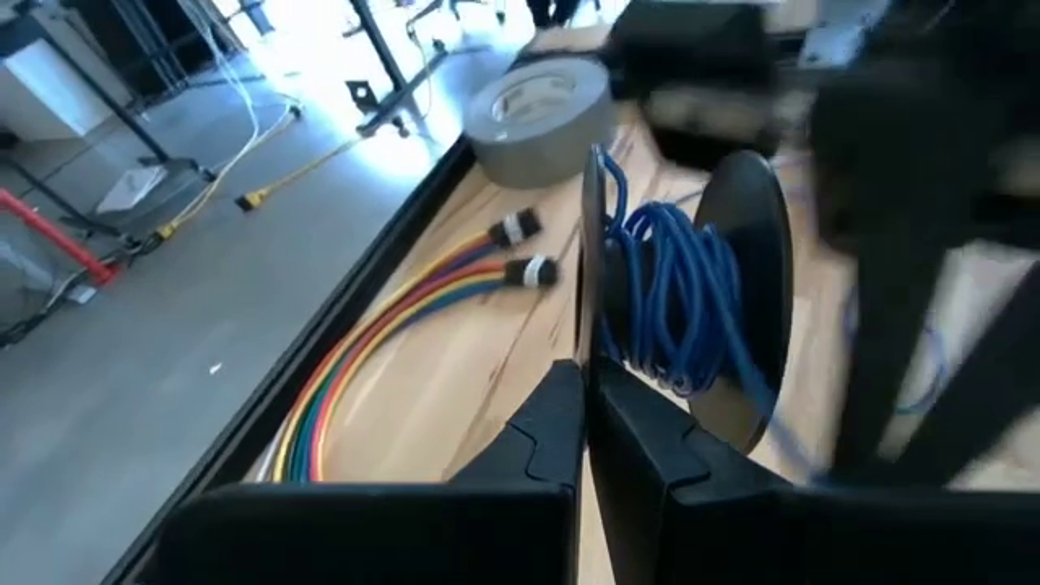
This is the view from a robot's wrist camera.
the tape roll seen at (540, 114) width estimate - 12.8 centimetres
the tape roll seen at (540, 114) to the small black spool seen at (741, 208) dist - 37.1 centimetres
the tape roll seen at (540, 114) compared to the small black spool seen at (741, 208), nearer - the small black spool
